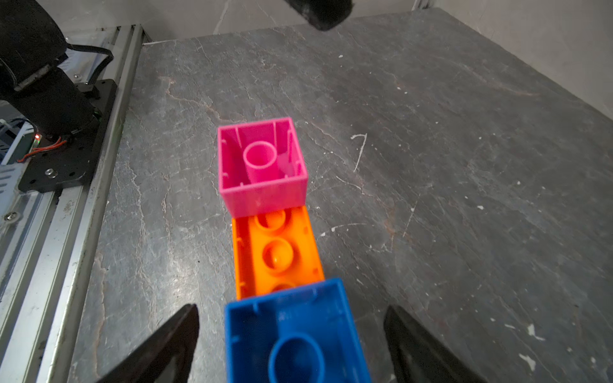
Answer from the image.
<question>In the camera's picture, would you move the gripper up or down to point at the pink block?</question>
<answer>The gripper should go up.</answer>
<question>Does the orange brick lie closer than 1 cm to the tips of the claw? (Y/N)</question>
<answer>N.</answer>
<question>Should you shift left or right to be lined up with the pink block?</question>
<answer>Confirmed: left.</answer>
